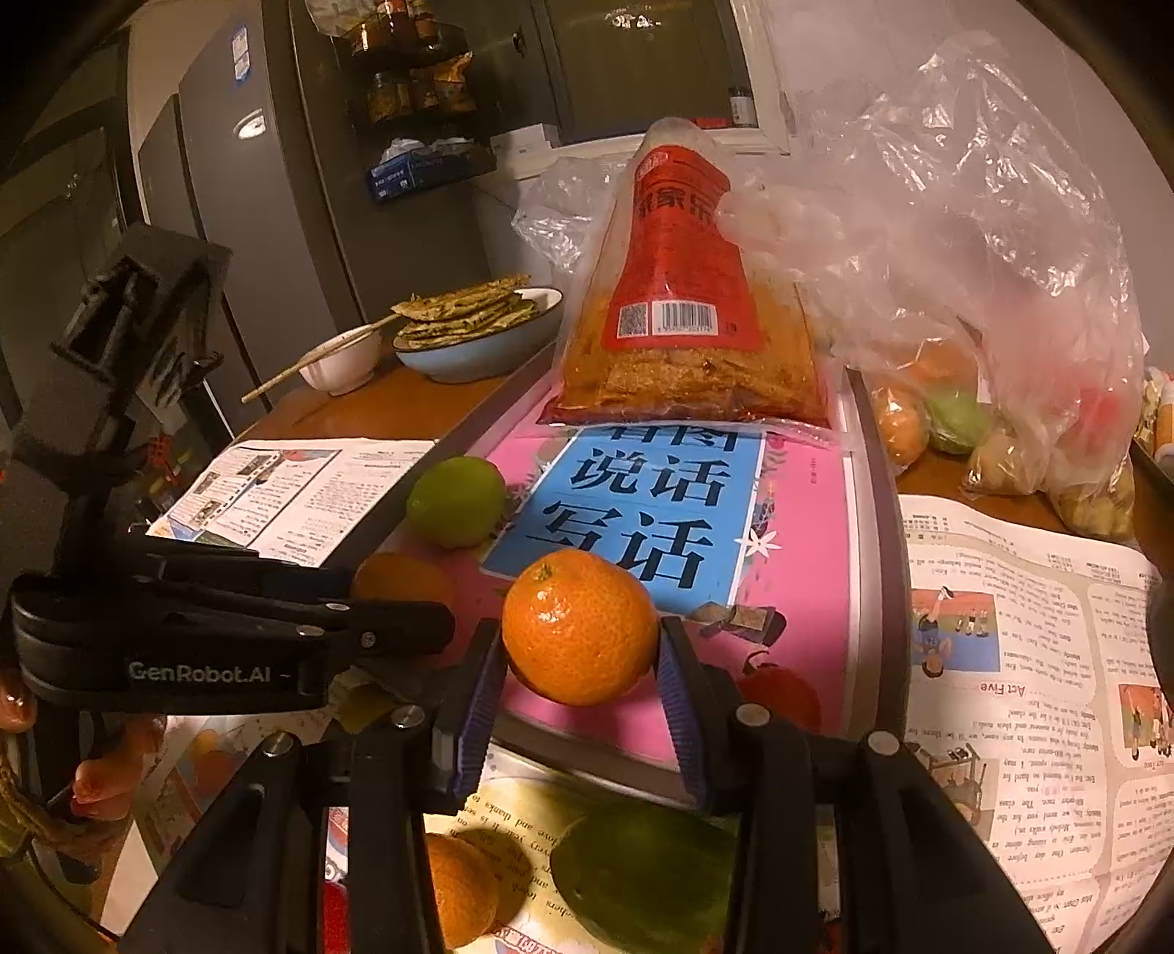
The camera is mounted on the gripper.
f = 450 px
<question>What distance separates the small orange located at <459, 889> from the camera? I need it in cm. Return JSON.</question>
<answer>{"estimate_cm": 8.5}</answer>
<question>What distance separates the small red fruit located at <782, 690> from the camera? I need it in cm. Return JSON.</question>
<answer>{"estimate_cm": 10.9}</answer>
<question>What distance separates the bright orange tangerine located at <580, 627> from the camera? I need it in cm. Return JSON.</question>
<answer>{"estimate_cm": 9.8}</answer>
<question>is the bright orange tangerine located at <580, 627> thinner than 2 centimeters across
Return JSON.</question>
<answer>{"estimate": false}</answer>
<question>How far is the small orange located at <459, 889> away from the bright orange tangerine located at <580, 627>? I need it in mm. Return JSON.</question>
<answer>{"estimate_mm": 82}</answer>
